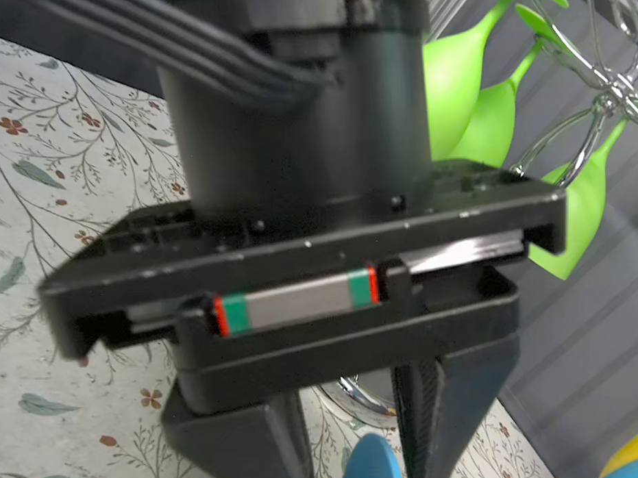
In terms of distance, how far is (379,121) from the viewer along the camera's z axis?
87 mm

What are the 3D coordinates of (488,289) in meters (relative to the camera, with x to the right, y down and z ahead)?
(0.037, 0.010, 0.095)

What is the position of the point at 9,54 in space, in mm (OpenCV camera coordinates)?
(-262, -150, 476)

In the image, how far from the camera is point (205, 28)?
0.081m

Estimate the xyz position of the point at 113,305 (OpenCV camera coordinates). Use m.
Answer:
(-0.034, 0.011, 0.087)

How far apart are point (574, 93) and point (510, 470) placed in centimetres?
47.4

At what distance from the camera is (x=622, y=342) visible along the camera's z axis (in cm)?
52.5

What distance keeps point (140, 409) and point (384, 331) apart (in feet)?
0.816

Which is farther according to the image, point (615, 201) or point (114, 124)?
point (615, 201)

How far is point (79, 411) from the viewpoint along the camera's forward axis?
27.5 cm

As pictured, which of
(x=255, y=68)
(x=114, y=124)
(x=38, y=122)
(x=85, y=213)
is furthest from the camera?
(x=114, y=124)

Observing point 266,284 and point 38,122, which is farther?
point 38,122

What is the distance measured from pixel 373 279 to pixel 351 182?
0.018 m

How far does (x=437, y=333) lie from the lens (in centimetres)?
9.0

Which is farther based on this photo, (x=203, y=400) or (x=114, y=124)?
(x=114, y=124)

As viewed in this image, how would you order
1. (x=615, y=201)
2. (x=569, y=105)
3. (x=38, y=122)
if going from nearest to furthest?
(x=38, y=122), (x=615, y=201), (x=569, y=105)

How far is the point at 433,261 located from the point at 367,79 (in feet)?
0.115

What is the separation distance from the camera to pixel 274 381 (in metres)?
0.088

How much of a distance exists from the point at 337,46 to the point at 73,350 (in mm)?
67

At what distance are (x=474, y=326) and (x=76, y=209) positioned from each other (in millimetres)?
359

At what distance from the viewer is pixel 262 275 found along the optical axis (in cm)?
8.5

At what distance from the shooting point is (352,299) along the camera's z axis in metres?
0.086

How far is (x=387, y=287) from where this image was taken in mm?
86
